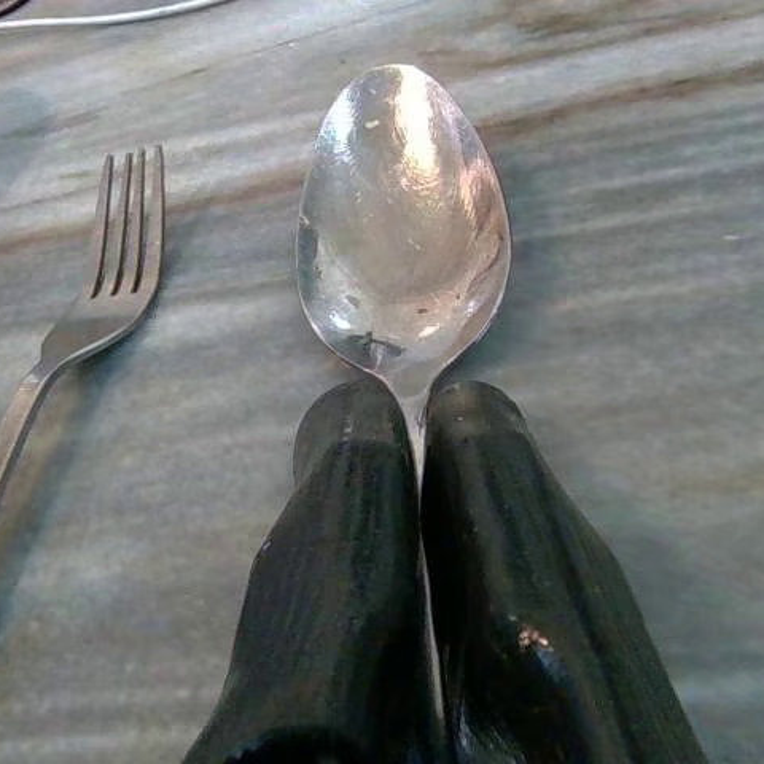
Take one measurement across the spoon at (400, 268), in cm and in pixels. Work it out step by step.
Actual size ~ 4.4 cm
Edges: (296, 261), (506, 277)
Size in the image = sqrt((506 - 296)**2 + (277 - 261)**2) = 211 px
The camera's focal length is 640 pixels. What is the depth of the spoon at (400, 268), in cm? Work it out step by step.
Depth = focal length * actual size / size in the image = 640 * 4.4 / 211 = 13.3 cm
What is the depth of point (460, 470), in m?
0.074
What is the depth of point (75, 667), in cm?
9.9
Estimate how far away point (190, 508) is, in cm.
11.2
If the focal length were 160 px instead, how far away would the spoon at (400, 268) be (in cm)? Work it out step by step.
Depth = focal length * actual size / size in the image = 160 * 4.4 / 211 = 3.3 cm
